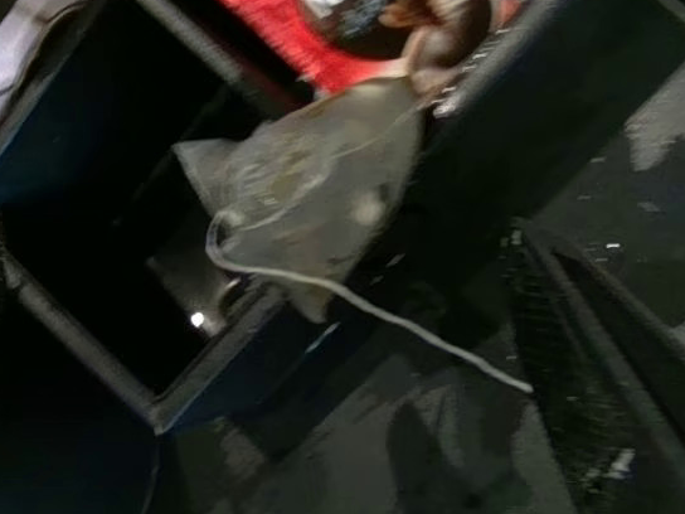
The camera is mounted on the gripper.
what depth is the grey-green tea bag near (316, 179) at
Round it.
17cm
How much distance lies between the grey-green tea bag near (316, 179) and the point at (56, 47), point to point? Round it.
9cm
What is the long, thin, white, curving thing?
String
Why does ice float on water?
Ice floats because it is less dense than liquid water.
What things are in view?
Tea bag with string, dark open box, something bright red
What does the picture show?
A pale, translucent pouch with a white thread hangs over a dark open box, with something bright red behind it.
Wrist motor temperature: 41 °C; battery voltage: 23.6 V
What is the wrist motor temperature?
The wrist motor temperature is 41 °C.
